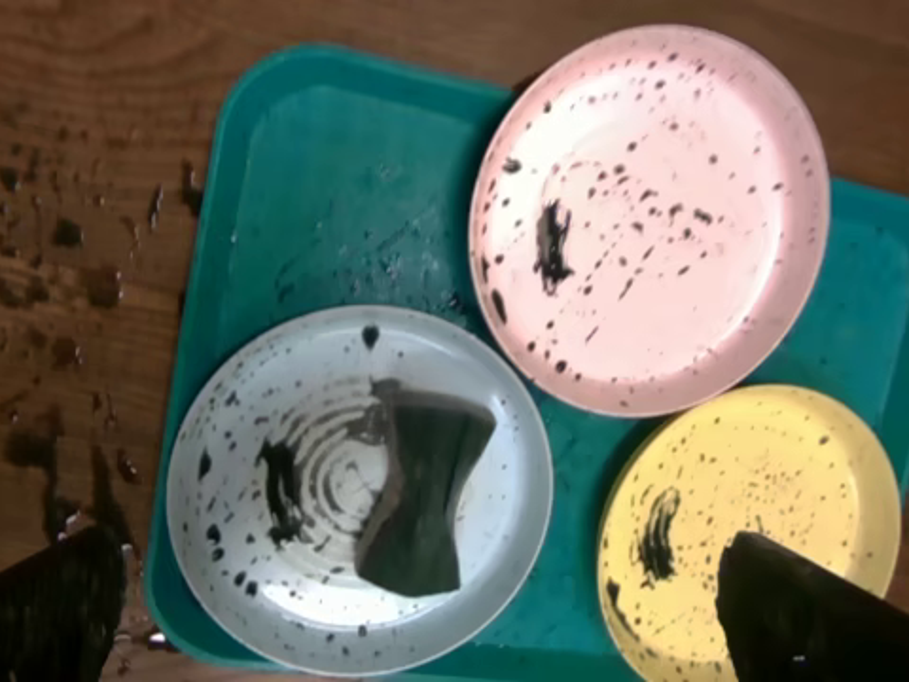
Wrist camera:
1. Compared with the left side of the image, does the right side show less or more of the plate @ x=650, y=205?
more
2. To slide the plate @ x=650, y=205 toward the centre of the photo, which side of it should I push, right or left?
right
